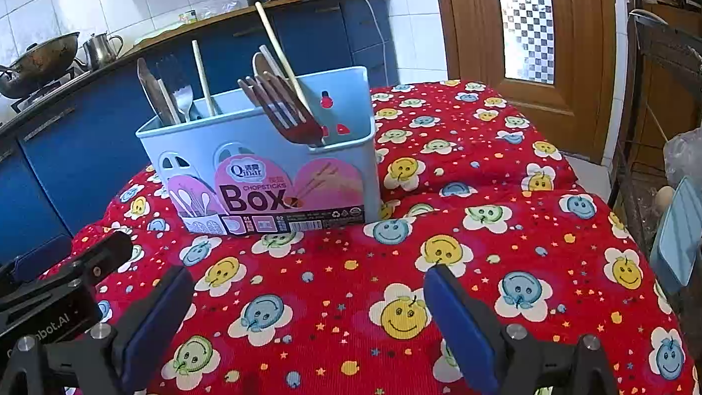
Which of these two is further from the camera: the metal fork at pixel x=282, y=105, the red flowered cloth?
a) the metal fork
b) the red flowered cloth
Answer: a)
How wide is the metal fork at pixel x=282, y=105 where the fingers would close on it? Round it.
Answer: 2 cm.
